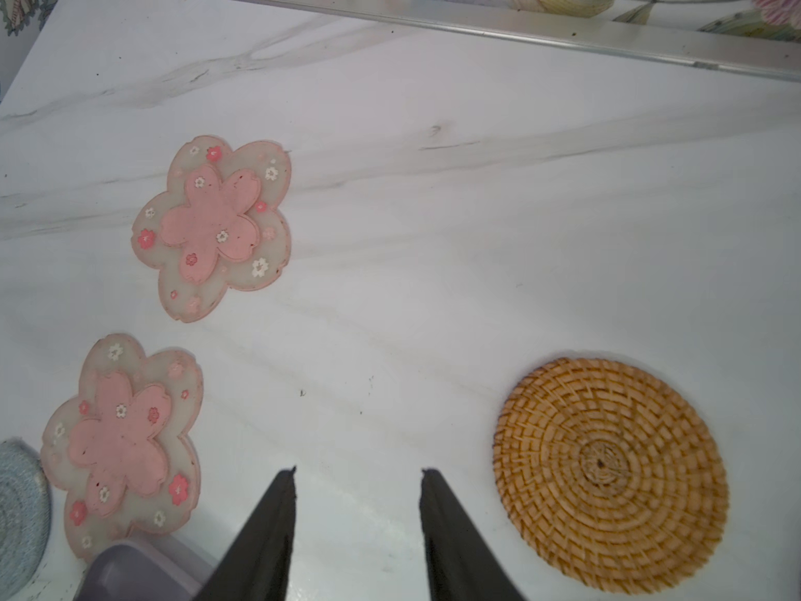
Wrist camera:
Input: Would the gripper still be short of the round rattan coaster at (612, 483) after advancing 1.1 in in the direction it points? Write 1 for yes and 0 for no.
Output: 1
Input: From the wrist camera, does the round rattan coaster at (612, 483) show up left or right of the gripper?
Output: right
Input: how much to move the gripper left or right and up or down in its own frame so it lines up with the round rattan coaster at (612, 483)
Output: right 5.2 in; down 2.9 in
